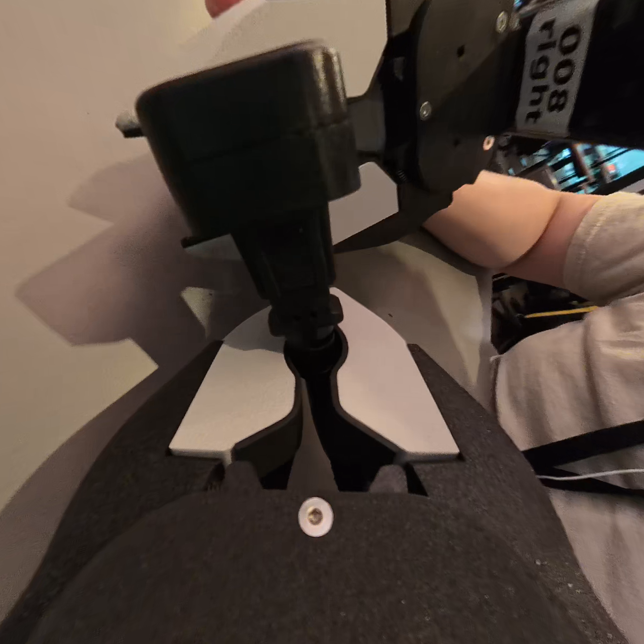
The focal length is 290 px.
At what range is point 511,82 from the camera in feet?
0.398

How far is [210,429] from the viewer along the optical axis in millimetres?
68

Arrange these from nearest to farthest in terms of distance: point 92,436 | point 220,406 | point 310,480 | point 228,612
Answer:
point 228,612
point 220,406
point 92,436
point 310,480

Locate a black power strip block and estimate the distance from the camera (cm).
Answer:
[250,135], 4.9 cm

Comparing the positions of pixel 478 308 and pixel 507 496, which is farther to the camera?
pixel 478 308

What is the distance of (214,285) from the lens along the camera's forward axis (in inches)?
5.44

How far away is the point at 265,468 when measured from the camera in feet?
0.240

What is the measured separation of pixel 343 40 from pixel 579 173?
493.0cm

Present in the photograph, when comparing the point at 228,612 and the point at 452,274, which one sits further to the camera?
the point at 452,274

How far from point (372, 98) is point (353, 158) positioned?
0.090 m

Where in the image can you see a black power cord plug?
(291, 259)

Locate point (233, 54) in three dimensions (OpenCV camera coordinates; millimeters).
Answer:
(-25, -77, 81)

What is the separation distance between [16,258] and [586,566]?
33.8cm

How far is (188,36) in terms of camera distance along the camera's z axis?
16.4 centimetres

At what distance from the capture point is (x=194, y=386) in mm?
78

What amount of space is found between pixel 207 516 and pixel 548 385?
0.303 metres

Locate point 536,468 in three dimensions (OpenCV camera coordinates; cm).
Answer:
(16.3, 11.1, 22.7)

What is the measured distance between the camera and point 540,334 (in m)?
0.311

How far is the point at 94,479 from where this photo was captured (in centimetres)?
5.8
